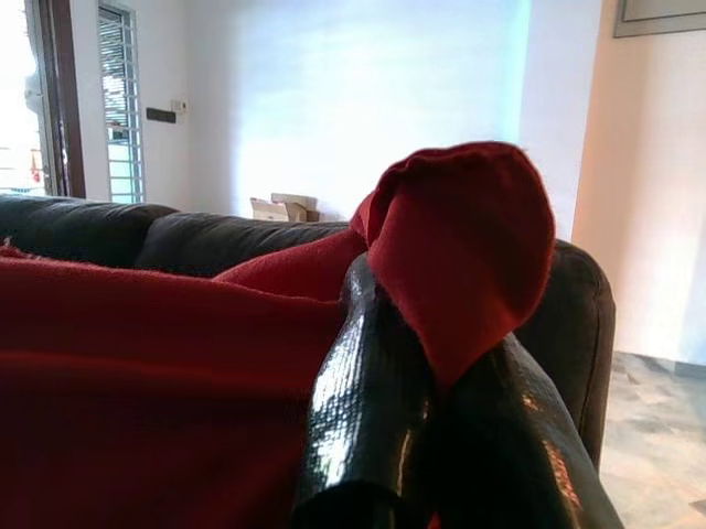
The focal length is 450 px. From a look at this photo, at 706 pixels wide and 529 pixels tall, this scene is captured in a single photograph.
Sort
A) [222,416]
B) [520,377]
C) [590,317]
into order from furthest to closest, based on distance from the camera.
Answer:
[590,317]
[222,416]
[520,377]

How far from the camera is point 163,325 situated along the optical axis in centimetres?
9.0

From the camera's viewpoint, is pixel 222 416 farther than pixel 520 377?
Yes

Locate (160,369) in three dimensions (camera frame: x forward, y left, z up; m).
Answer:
(0.086, 0.037, -0.021)

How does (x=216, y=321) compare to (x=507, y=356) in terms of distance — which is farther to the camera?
(x=216, y=321)

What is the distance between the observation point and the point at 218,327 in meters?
0.090

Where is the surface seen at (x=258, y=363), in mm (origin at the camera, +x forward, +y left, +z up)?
(88, 19, -20)

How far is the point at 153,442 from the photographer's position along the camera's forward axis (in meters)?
0.083

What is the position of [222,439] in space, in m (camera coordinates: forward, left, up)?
(0.082, 0.024, -0.033)

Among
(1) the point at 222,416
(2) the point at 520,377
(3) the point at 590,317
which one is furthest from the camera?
(3) the point at 590,317

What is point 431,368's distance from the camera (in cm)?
5.8

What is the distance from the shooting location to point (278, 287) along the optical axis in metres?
0.110

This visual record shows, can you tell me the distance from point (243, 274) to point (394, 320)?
6.3 cm

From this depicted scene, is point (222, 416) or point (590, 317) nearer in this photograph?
point (222, 416)

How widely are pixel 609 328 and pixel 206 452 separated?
48.0cm

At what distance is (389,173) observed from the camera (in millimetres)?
69

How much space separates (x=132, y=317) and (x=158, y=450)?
2.6cm

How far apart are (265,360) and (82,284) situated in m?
0.042

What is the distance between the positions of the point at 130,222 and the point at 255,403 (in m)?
0.832

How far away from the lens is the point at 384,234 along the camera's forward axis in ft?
0.221

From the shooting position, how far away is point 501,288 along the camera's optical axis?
0.062m

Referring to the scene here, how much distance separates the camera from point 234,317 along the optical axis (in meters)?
0.092

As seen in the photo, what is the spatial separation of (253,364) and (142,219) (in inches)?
32.36
